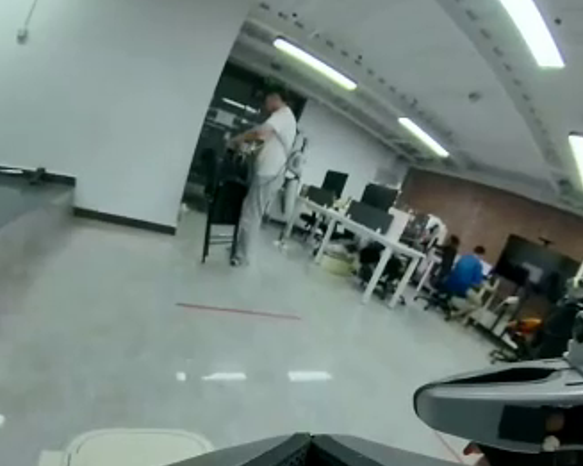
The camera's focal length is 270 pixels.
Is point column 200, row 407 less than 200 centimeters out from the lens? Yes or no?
Yes.
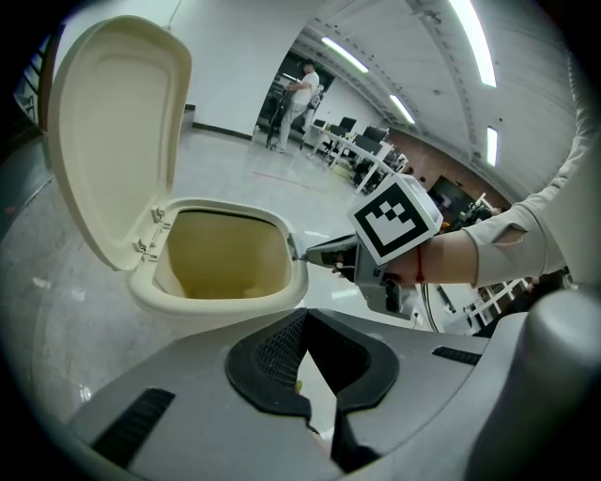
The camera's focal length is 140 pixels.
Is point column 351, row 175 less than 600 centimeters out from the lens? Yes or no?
Yes.
